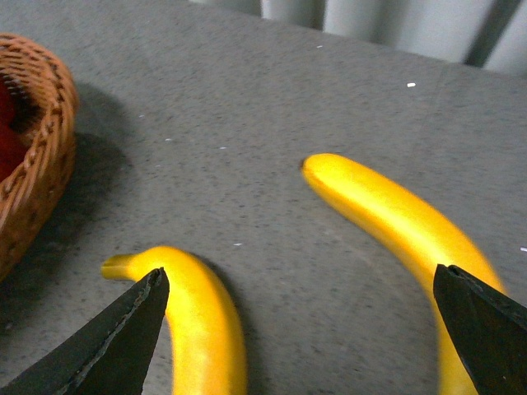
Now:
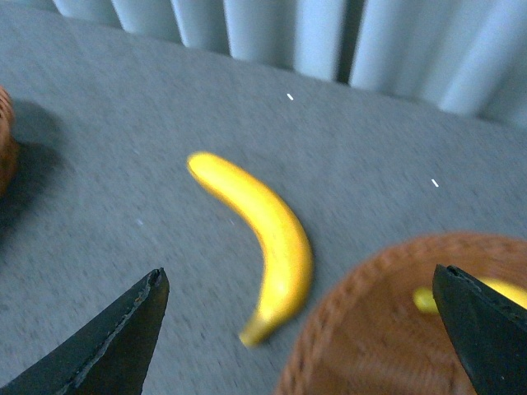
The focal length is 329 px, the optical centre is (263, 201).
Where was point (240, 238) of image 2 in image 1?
[382, 272]
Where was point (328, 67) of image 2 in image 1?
[454, 46]
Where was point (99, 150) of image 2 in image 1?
[175, 145]
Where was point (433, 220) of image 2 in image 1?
out of view
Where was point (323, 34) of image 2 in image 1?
[460, 1]
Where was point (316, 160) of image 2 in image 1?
[464, 166]
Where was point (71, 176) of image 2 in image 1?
[142, 178]
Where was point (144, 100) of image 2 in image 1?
[225, 83]
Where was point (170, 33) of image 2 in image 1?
[244, 4]
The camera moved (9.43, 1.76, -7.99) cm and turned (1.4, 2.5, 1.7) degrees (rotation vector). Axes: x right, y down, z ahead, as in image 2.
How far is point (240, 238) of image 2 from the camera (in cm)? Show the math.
In image 1: (382, 272)
Lens distortion: small
Corrected for the turn = (382, 272) rotated by (-1.4, -2.5, -1.7) degrees = (369, 276)
Parallax in x = 369 - 240 = 129 px
Pixels from centre = 369 - 263 = 106 px
Depth = (focal length * move right - pixels from centre * move ahead) / parallax = (329 * 9.43 - 106 * (-7.99)) / 129 = (3102.47 - (-846.94)) / 129 = 3949.41 / 129 = 30.6 cm
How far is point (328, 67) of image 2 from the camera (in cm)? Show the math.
In image 1: (454, 46)
Lens distortion: small
Corrected for the turn = (454, 46) rotated by (-1.4, -2.5, -1.7) degrees = (429, 54)
Parallax in x = 429 - 328 = 101 px
Pixels from centre = 429 - 263 = 166 px
Depth = (focal length * move right - pixels from centre * move ahead) / parallax = (329 * 9.43 - 166 * (-7.99)) / 101 = (3102.47 - (-1326.34)) / 101 = 4428.81 / 101 = 43.8 cm
